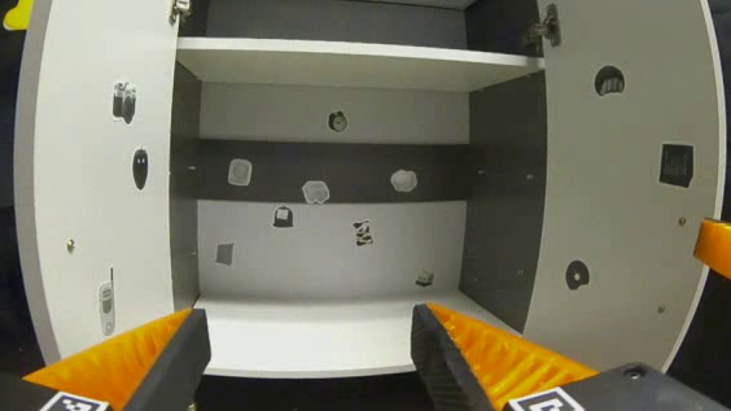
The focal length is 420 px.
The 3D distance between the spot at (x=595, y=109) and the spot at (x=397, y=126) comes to 15.9 inches.
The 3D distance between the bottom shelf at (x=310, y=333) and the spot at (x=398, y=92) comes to 20.0 inches.
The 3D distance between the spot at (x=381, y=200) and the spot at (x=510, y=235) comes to 9.9 inches.
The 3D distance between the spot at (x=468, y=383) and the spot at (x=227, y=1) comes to 29.3 inches.
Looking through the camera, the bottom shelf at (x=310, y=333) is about 25.3 inches away.
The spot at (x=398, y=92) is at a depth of 29.3 inches.
